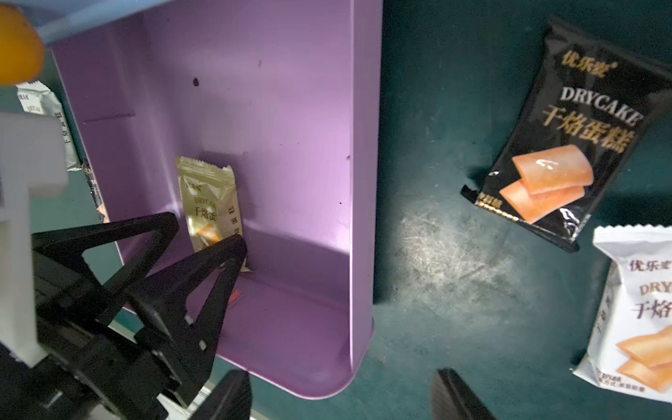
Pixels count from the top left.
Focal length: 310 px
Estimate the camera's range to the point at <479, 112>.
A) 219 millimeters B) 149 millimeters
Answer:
B)
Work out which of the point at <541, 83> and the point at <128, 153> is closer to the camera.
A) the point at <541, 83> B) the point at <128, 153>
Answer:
A)
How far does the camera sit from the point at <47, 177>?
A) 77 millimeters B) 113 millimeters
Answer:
B)
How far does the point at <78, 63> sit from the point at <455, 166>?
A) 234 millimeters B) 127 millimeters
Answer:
A)
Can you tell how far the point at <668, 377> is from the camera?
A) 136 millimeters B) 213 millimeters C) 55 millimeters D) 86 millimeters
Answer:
A)
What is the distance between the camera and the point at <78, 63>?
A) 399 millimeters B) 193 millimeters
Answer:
B)
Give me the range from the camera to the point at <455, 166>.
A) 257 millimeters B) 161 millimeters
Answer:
B)
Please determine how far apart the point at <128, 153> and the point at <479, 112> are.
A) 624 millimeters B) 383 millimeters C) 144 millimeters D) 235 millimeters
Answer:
D)
